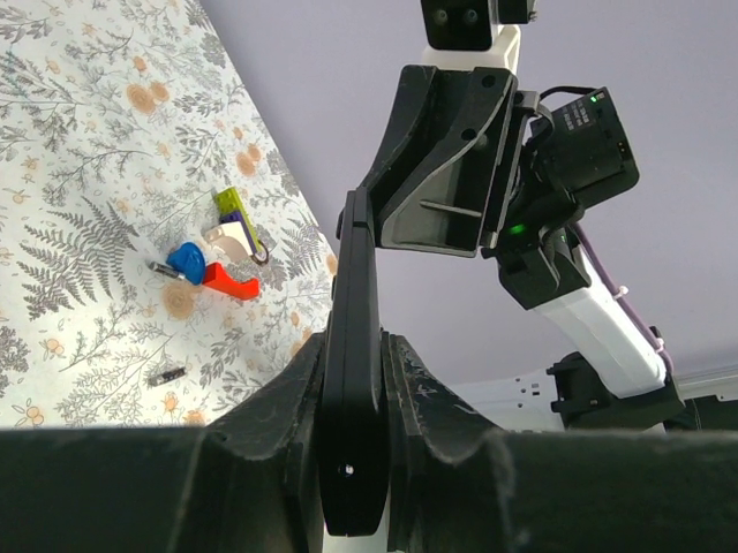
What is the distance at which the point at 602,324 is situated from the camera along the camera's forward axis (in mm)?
440

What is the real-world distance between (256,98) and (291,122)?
0.07 m

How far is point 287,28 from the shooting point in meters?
0.80

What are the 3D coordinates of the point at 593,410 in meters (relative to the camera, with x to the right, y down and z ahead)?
(0.240, 0.144, 0.525)

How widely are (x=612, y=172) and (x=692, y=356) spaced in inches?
25.49

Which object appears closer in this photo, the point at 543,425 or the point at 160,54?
the point at 543,425

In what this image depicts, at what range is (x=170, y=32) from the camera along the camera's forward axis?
2.335 feet

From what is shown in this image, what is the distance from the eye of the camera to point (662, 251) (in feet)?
2.52

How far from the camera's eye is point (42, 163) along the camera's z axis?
48.5cm

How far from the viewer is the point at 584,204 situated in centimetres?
36.3

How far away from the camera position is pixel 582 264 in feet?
1.33

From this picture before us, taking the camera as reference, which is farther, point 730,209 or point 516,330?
point 516,330

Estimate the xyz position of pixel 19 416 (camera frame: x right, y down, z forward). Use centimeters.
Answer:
(-28.7, 11.5, 40.1)

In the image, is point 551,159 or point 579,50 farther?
point 579,50

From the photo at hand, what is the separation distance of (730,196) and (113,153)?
82.5 centimetres

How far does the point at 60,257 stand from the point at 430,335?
0.66 metres

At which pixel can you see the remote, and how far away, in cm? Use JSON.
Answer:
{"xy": [167, 377], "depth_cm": 52.8}

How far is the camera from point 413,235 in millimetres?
243
